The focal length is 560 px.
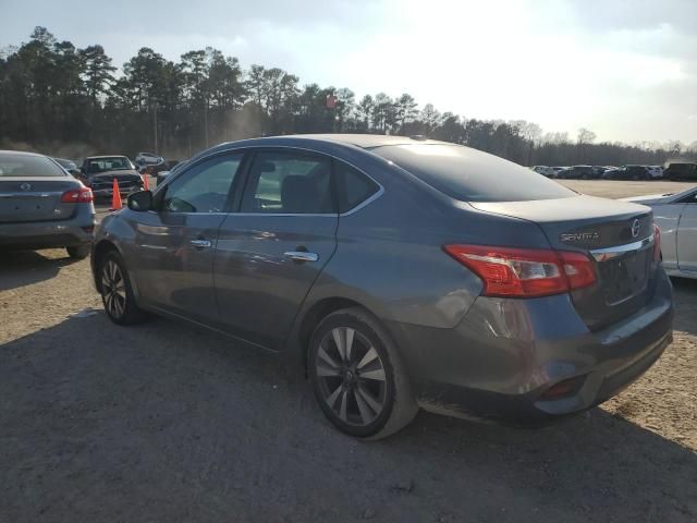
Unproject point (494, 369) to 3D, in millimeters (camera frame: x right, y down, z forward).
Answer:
(654, 484, 2484)

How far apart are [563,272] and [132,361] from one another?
3183 millimetres

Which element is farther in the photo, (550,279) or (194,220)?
(194,220)

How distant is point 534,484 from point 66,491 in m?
2.21

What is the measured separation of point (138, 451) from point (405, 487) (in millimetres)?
1408

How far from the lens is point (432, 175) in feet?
9.78

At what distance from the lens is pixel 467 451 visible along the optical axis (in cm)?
299

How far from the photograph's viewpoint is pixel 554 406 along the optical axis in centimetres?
246

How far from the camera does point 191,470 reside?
2.78 meters

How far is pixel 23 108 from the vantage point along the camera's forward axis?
76.1m

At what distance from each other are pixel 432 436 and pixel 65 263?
6.71 meters

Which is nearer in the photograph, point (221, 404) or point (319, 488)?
point (319, 488)

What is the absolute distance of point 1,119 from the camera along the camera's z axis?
75.8 meters

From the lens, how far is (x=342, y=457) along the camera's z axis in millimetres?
2914

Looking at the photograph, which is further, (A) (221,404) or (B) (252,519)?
(A) (221,404)

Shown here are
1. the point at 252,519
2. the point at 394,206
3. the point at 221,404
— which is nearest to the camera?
the point at 252,519

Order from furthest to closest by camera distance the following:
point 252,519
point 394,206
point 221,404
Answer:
1. point 221,404
2. point 394,206
3. point 252,519

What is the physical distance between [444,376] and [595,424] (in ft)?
4.03

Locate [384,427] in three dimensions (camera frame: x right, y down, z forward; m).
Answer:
(0.19, 0.87, 2.92)

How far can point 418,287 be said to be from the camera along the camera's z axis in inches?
104

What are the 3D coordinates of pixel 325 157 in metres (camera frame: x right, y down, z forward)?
(-0.14, -0.62, 3.31)

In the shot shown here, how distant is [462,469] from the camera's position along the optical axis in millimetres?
2820

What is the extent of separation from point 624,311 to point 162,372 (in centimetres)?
301
